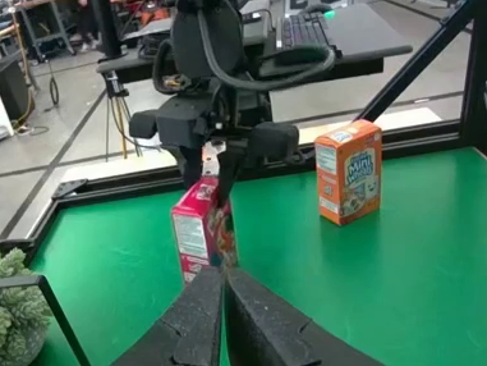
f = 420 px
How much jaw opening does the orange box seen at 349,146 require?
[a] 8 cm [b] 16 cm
[a]
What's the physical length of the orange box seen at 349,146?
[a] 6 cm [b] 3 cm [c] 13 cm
[c]
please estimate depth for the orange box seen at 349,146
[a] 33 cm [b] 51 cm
[b]
